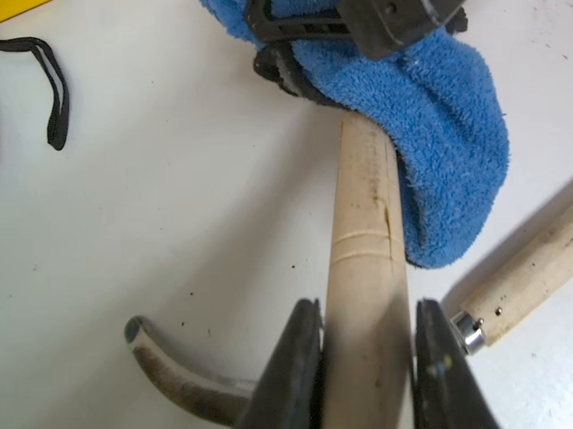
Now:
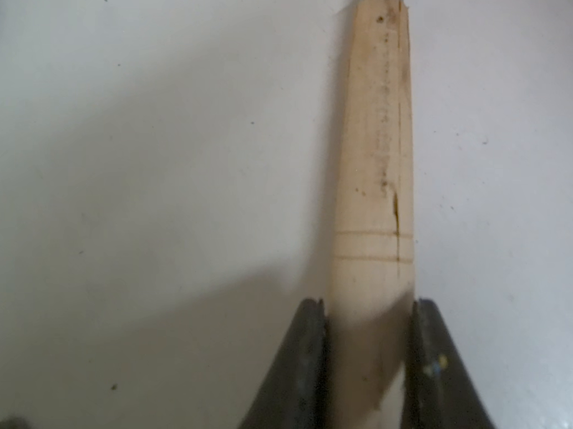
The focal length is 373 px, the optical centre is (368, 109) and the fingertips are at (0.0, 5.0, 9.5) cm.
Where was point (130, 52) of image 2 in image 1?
[173, 112]
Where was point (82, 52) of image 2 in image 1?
[142, 115]
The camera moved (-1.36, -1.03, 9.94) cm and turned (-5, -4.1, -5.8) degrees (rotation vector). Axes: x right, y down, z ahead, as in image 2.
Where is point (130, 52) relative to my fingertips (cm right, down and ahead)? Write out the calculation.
Match in image 1: (173, 112)
Lens distortion: small
Corrected for the turn = (173, 112) rotated by (5, 4.1, 5.8) degrees = (207, 62)
Shift in x = 207 - 130 = 77 px
Pixels from centre = 207 - 368 = -161 px
Depth = (focal length * move right - pixels from centre * move ahead) / shift = (373 * (-1.36) - (-161) * 9.94) / 77 = (-507.28 - (-1600.34)) / 77 = 1093.06 / 77 = 14.2 cm
Right of the camera ~ -9.1 cm
Down from the camera ~ -2.0 cm
Offset = (right, down, depth) - fingertips = (-9.1, -2.0, 14.2) - (0.0, 5.0, 9.5) = (-9.1, -7.0, 4.7) cm
Between the fingers? no
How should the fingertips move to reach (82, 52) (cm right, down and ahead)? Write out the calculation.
Match in image 1: (142, 115)
Lens distortion: small
Corrected for the turn = (142, 115) rotated by (5, 4.1, 5.8) degrees = (178, 62)
Shift in x = 178 - 82 = 96 px
Pixels from centre = 178 - 368 = -190 px
Depth = (focal length * move right - pixels from centre * move ahead) / shift = (373 * (-1.36) - (-190) * 9.94) / 96 = (-507.28 - (-1888.6)) / 96 = 1381.32 / 96 = 14.4 cm
Right of the camera = (x - centre x) * depth / focal length = (82 - 368) * 14.4 / 373 = -11.0 cm
Down from the camera = (y - centre y) * depth / focal length = (52 - 109) * 14.4 / 373 = -2.2 cm
Offset = (right, down, depth) - fingertips = (-11.0, -2.2, 14.4) - (0.0, 5.0, 9.5) = (-11.0, -7.2, 4.9) cm
Between the fingers? no
